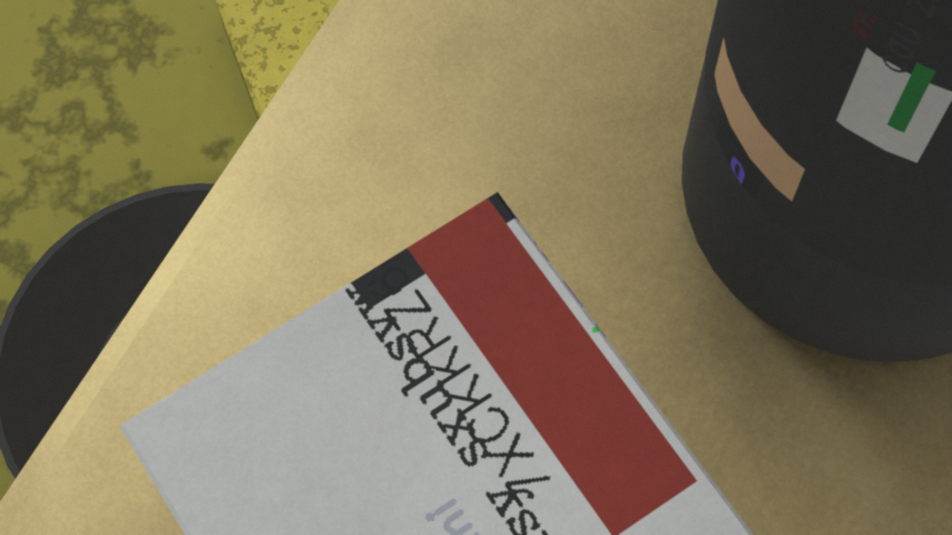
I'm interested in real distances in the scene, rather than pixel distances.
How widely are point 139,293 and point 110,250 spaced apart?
0.02 meters

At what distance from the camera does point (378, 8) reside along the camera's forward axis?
336 mm

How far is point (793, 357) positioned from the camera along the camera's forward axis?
0.31 m

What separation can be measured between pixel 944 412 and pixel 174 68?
0.46 meters

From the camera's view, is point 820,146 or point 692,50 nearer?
point 820,146

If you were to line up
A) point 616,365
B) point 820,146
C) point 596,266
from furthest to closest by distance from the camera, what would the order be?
point 596,266
point 616,365
point 820,146

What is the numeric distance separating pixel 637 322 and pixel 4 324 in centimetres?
37.5

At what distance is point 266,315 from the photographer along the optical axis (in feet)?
1.02

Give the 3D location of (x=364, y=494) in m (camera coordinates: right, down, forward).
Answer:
(-0.018, 0.038, 0.268)

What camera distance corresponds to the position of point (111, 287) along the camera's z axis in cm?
64.2

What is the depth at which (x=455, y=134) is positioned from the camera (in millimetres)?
325

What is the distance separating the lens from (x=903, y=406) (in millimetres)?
303

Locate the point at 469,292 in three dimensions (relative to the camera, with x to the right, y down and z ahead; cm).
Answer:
(-0.1, 0.4, 28.1)

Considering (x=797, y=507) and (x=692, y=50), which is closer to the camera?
(x=797, y=507)

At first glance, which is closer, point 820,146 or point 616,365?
point 820,146

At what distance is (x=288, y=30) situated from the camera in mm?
660

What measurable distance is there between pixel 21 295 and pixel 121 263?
0.133 ft

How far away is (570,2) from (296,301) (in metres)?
0.09

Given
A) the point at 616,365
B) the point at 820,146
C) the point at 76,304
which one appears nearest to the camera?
the point at 820,146

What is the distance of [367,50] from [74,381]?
33.8 centimetres

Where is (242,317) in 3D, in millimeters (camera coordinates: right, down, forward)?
(-45, 10, 311)

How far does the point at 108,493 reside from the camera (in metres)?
0.30

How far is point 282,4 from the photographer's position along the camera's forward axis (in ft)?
2.18
